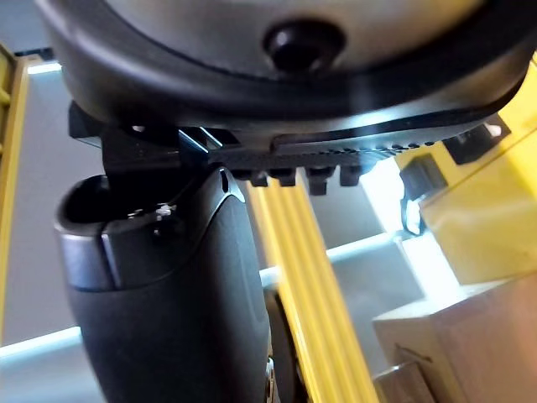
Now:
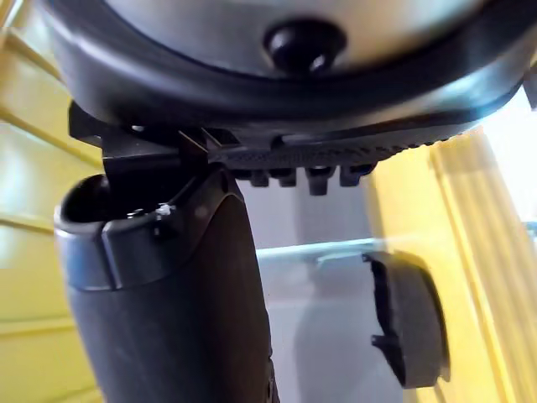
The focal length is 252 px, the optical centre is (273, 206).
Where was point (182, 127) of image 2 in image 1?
on the gripper
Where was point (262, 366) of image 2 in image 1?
on the gripper
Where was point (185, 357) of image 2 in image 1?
on the gripper
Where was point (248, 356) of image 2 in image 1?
on the gripper
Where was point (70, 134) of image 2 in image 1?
on the gripper
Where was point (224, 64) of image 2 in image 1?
moved
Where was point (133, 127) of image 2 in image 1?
on the gripper
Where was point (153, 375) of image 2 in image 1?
on the gripper
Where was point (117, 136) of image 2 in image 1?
on the gripper
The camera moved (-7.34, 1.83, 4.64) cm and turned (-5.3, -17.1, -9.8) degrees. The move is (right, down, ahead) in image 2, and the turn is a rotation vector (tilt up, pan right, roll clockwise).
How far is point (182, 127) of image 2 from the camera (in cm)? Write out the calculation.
In image 1: it moves with the camera, so can't triangulate
Estimated depth ≈ 6.0 cm
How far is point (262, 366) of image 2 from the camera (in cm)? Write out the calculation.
In image 1: it moves with the camera, so can't triangulate
Estimated depth ≈ 8.0 cm
